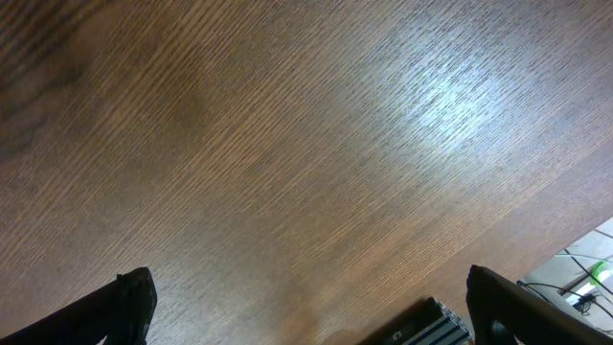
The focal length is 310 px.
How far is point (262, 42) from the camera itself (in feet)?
0.534

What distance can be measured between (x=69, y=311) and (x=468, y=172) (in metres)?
0.239

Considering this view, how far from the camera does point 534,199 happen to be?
0.257 metres

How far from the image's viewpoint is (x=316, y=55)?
170mm

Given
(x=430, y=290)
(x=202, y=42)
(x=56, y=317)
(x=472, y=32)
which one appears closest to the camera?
(x=56, y=317)

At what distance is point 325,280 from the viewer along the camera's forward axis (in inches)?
10.30

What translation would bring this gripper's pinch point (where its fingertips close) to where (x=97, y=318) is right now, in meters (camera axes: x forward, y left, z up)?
(-0.022, 0.048, 0.000)

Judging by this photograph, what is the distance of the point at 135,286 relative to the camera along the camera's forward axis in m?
0.087

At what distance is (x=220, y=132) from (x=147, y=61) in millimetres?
52

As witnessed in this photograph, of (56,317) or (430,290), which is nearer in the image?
(56,317)

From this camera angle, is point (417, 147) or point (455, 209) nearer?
point (417, 147)

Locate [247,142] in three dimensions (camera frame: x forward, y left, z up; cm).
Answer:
(18.9, 3.4, 1.8)

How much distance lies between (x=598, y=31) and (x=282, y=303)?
29.3 cm

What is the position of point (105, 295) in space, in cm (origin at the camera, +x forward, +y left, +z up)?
(7.6, 4.9, -3.1)

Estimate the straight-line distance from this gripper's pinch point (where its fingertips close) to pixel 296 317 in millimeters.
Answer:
209

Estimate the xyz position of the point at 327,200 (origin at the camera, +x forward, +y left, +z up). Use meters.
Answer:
(0.220, -0.017, -0.021)

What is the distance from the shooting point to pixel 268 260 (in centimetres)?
23.9

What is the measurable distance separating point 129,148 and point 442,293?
0.295 metres

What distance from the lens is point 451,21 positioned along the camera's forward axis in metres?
0.173

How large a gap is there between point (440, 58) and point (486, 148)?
80mm

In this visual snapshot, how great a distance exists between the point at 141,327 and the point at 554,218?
1.072 ft

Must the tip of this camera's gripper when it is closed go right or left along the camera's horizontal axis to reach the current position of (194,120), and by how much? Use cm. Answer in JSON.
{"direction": "left", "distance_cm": 6.2}

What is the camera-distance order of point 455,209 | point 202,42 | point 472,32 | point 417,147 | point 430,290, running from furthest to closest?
point 430,290 → point 455,209 → point 417,147 → point 472,32 → point 202,42

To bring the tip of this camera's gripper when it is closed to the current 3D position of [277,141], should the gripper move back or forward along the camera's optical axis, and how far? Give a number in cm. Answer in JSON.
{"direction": "forward", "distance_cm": 9.7}

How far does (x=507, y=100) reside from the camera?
0.671 ft

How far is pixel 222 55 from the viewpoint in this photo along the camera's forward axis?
162mm
